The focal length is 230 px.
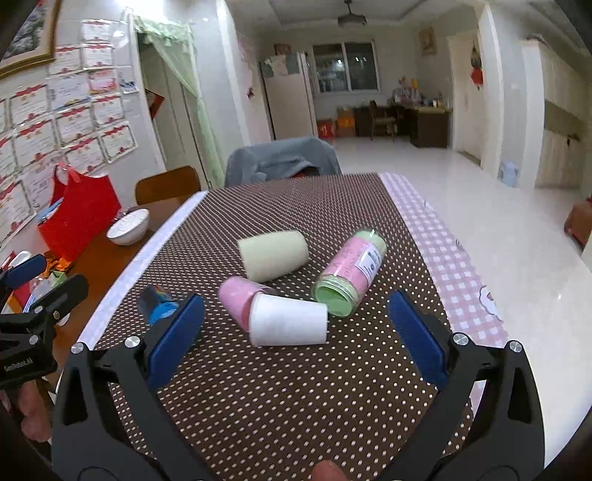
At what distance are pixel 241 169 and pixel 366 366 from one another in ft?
3.090

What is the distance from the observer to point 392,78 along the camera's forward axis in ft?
12.462

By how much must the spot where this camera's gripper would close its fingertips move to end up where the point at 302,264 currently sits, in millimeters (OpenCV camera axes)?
(9, 24, 254)

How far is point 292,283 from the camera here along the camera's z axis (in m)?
0.370

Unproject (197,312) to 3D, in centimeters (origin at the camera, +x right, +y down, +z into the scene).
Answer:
(-4.8, 4.1, 9.8)

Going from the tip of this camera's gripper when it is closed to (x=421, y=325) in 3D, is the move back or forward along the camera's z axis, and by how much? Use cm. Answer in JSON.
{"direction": "back", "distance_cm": 5.2}

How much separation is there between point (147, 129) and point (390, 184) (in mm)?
1571

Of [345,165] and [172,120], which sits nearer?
[172,120]

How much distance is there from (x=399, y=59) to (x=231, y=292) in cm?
535.9

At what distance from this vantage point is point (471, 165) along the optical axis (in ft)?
8.153

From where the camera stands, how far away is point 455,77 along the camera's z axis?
2.368 meters

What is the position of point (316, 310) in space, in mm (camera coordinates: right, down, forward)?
(22, 95, 255)

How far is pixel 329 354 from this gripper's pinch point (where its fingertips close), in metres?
0.179

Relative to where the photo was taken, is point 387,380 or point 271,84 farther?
point 271,84

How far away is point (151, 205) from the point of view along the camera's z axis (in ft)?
2.708

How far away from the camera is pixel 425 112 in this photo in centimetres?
289.6

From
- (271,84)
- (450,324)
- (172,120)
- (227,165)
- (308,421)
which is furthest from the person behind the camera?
(271,84)

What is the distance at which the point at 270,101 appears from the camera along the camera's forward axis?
335.2cm

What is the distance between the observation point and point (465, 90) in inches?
95.02

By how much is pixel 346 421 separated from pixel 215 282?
0.318 meters

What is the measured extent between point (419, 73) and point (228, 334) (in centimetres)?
527.9

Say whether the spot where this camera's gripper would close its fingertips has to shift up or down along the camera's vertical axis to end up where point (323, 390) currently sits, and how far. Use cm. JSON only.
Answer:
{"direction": "down", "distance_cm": 15.0}

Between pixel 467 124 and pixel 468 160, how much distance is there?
723 mm

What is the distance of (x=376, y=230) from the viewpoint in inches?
17.64

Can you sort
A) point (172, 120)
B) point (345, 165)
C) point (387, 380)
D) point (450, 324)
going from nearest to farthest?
point (387, 380)
point (450, 324)
point (172, 120)
point (345, 165)

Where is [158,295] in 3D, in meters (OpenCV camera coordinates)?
(-0.214, 0.103, 0.295)

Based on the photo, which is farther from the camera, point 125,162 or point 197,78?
point 197,78
